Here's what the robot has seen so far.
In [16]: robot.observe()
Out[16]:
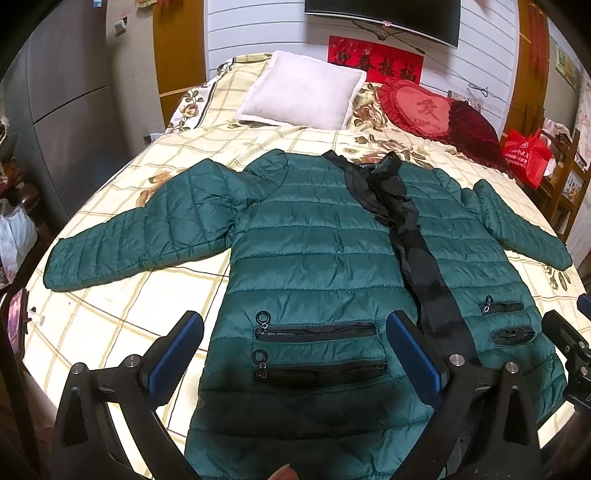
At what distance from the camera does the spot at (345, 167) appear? 0.400m from the camera.
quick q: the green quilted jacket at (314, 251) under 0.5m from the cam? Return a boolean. true
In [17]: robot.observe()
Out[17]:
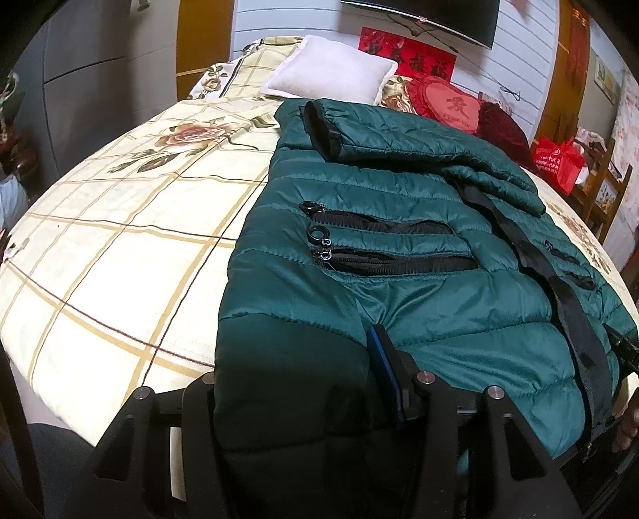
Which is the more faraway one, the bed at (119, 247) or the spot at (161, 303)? Probably the bed at (119, 247).
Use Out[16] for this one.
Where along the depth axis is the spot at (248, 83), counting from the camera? Approximately 0.785m.
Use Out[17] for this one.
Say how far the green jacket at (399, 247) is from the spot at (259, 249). Estimated: 0.083m.
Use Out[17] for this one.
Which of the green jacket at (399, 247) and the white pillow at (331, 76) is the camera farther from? The white pillow sits farther back.
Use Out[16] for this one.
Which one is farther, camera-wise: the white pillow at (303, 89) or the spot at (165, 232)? The white pillow at (303, 89) is the farther one.
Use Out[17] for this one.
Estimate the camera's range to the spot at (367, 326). About 0.112m from the camera.
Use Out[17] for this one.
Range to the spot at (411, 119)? Roughly 0.272m.
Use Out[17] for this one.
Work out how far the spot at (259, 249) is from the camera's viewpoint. Somewhere near 0.121m.
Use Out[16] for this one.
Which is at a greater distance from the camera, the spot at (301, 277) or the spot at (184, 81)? The spot at (184, 81) is the more distant one.
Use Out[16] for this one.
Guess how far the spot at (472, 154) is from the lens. 0.804m, roughly.
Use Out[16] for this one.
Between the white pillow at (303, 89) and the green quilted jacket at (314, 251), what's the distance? Approximately 0.775m.
